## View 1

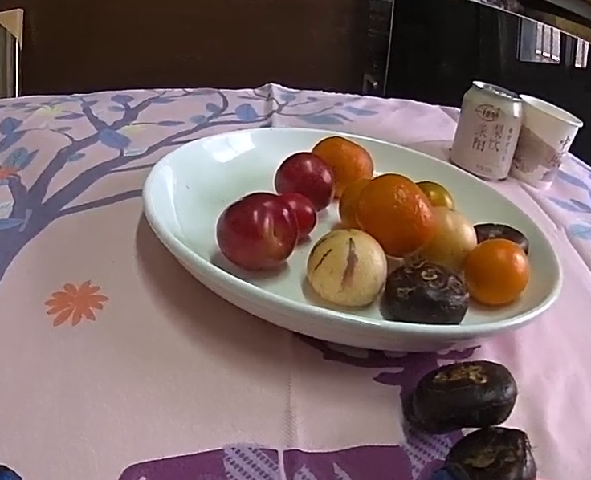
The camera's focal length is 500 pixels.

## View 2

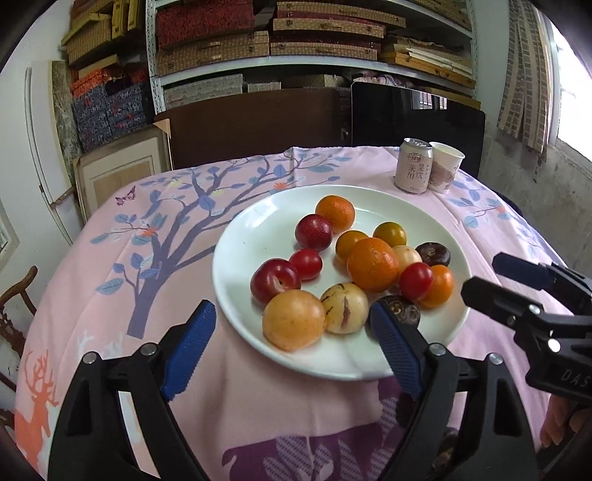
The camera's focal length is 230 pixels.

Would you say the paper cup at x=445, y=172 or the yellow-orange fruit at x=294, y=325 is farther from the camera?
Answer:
The paper cup sits farther back.
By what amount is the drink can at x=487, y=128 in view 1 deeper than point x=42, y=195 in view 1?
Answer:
Something like 130 mm.
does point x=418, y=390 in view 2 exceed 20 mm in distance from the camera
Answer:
Yep.
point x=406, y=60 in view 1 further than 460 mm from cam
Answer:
Yep.
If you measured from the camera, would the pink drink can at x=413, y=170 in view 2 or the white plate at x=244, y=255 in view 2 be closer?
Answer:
It's the white plate.
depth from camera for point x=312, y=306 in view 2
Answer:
Point x=312, y=306 in view 2 sits about 147 mm away.
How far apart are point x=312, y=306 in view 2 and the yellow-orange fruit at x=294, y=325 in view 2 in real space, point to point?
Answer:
approx 17 mm
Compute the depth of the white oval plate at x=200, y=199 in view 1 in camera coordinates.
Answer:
Estimated at 316 mm.
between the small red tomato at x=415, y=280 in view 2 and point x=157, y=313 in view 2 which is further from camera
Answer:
Point x=157, y=313 in view 2 is the farther one.
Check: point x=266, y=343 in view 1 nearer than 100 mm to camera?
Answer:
Nope.
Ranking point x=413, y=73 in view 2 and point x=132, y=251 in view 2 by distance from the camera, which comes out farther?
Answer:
I think point x=413, y=73 in view 2.
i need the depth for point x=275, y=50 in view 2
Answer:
That's 752 mm.
